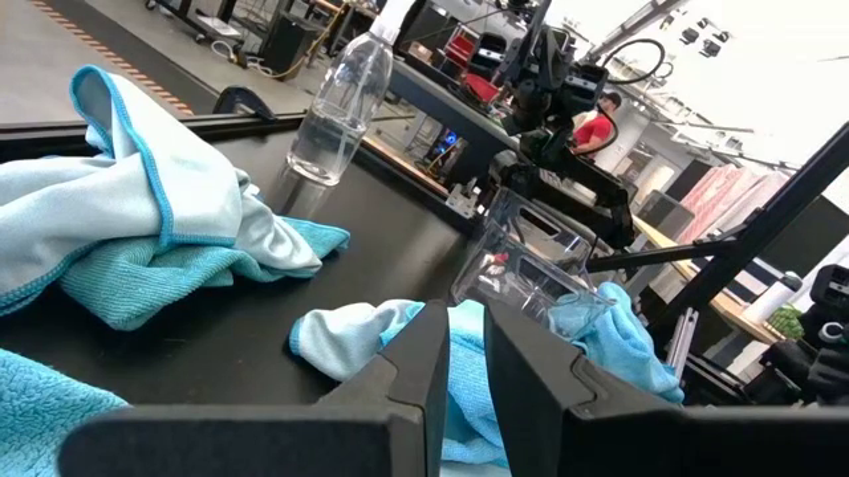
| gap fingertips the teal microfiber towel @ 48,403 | 15.5 centimeters |
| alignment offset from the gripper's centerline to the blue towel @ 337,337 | left by 7.4 centimeters and down by 11.0 centimeters |
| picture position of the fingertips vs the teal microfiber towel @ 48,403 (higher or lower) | higher |
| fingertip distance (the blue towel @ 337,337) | 21.1 centimeters |
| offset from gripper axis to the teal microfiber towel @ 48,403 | left by 14.5 centimeters and down by 5.0 centimeters |
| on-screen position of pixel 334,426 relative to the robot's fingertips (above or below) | below |
